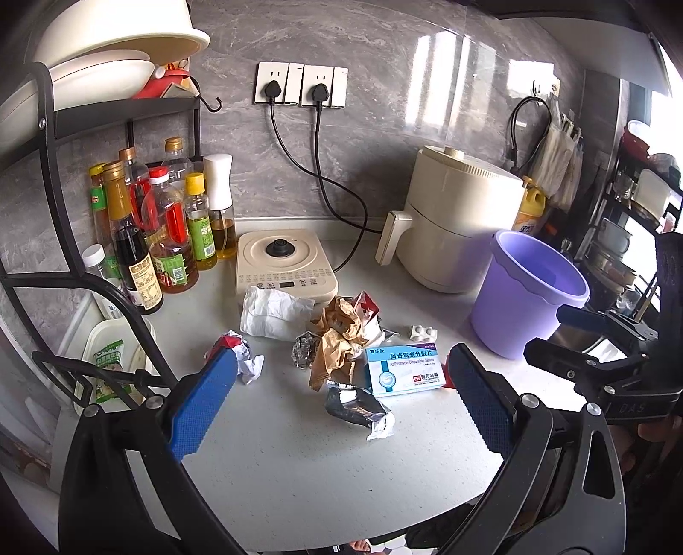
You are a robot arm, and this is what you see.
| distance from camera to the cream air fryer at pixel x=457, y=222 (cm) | 39.8 |
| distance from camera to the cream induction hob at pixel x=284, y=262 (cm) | 46.6 |
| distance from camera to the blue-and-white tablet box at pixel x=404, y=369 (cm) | 31.3 |
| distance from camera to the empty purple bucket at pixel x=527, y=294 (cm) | 28.5 |
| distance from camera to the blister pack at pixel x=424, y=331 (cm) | 37.4 |
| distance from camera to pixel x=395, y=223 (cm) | 45.2 |
